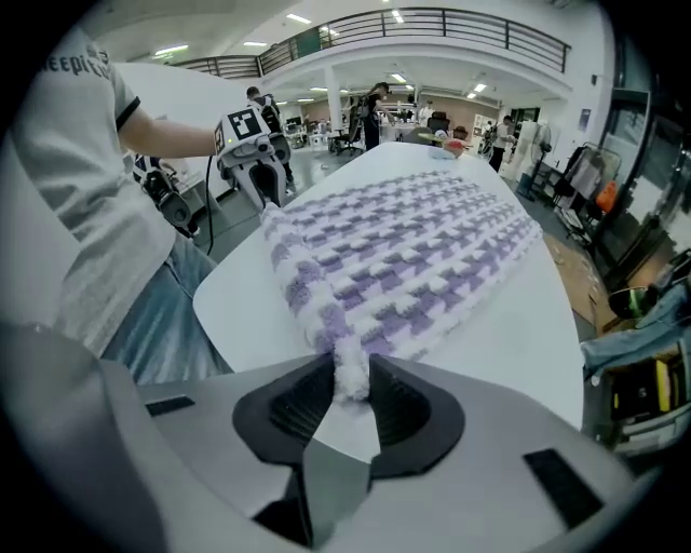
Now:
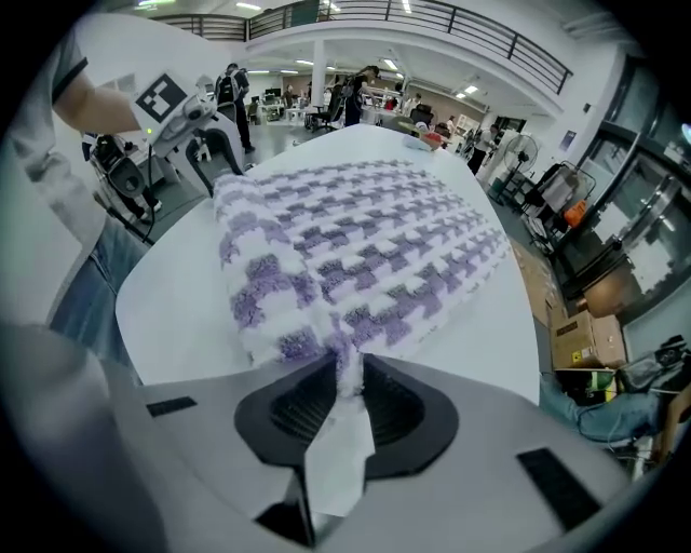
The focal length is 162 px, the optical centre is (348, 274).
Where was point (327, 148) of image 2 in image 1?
[355, 171]
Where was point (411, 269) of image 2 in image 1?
[433, 271]
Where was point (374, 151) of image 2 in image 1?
[399, 168]
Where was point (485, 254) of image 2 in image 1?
[505, 250]
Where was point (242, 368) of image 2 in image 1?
[288, 348]
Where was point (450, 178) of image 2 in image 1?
[473, 182]
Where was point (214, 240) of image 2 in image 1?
[266, 252]
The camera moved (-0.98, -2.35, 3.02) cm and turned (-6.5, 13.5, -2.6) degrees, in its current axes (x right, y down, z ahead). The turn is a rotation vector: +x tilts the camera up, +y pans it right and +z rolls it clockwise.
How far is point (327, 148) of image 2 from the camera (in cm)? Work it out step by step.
In image 1: (355, 171)
Lens distortion: too large to triangulate
Estimated depth ~ 37.6 cm
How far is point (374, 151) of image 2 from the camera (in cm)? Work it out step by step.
In image 1: (399, 168)
Lens distortion: too large to triangulate
Estimated depth ~ 40.8 cm
